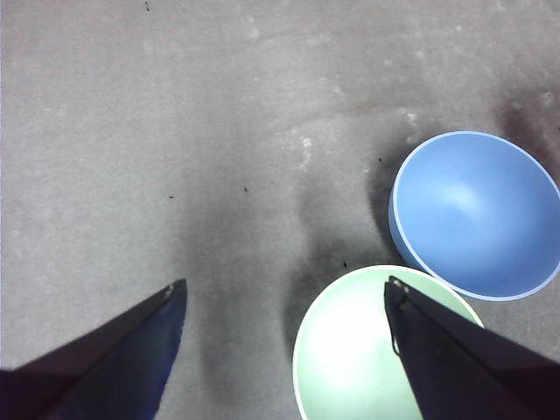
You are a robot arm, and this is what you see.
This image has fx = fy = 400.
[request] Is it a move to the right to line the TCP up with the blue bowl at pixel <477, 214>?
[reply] Yes.
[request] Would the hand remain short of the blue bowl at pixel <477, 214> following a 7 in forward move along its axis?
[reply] Yes.
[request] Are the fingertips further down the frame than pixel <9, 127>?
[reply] Yes.
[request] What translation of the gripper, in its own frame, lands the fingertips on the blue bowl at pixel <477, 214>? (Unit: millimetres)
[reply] 186 to the right, then 69 down, then 249 forward
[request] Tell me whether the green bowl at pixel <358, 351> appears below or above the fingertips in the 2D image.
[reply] Below.
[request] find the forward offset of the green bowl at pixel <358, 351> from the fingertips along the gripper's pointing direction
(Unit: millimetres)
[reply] 168
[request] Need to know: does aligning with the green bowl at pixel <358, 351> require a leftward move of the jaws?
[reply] No.
